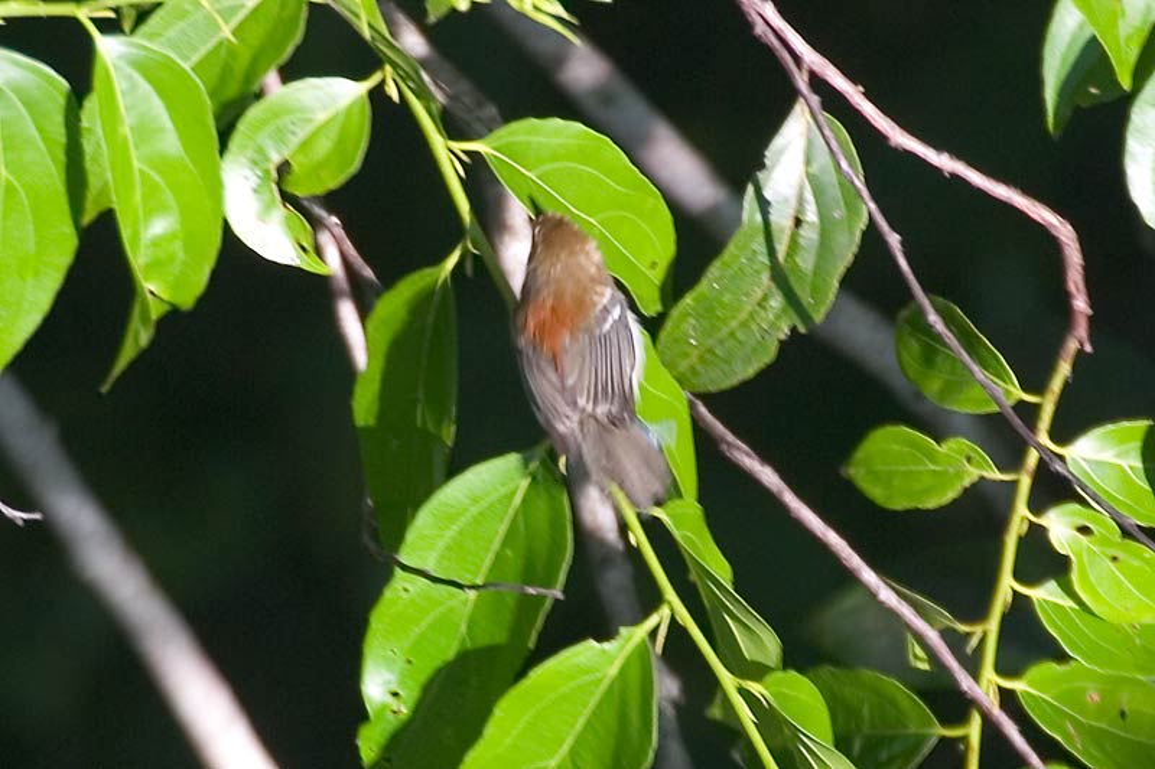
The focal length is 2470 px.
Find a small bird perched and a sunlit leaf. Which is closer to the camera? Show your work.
Small bird perched: at (586, 364), depth ≈ 103.6 cm
Sunlit leaf: at (456, 622), depth ≈ 83.8 cm
Comparison: 83.8 < 103.6
Closer to the camera: sunlit leaf
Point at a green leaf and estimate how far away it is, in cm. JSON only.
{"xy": [768, 263], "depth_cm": 90.8}
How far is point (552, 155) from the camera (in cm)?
88.1
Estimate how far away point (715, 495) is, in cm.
150.1
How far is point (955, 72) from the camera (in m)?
1.483
